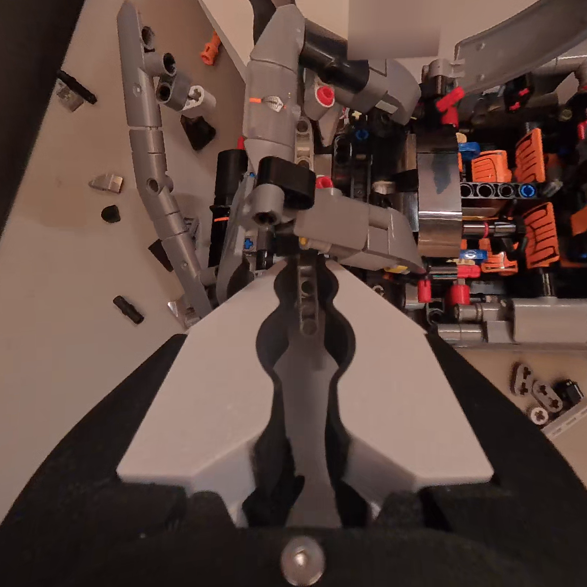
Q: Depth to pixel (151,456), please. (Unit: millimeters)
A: Depth: 67 millimeters.
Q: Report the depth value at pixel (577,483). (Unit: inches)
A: Approximately 2.4 inches.
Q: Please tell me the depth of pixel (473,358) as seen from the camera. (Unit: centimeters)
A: 17.5 centimeters or so.
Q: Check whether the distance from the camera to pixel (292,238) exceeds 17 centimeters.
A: No
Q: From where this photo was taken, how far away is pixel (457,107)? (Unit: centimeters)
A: 15.1 centimeters.
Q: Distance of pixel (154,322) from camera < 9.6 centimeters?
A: No
